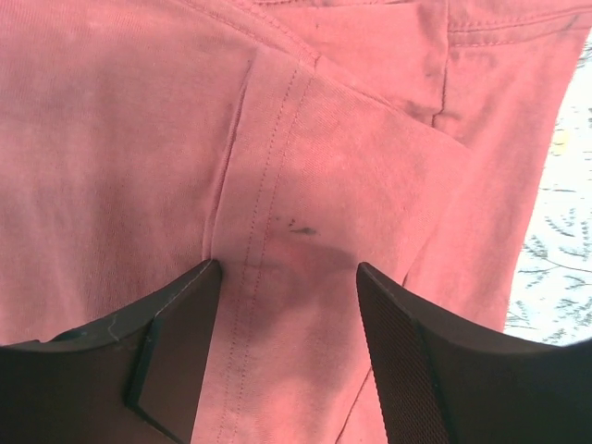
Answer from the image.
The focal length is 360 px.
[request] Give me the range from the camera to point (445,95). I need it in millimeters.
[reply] 152 millimeters.
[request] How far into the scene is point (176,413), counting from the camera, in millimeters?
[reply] 99 millimeters.
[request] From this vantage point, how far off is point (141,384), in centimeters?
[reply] 7.6 centimeters.
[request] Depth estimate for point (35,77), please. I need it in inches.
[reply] 4.8 inches.
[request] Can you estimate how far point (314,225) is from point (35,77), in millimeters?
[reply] 112 millimeters.
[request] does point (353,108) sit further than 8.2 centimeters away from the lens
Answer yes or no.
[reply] Yes.
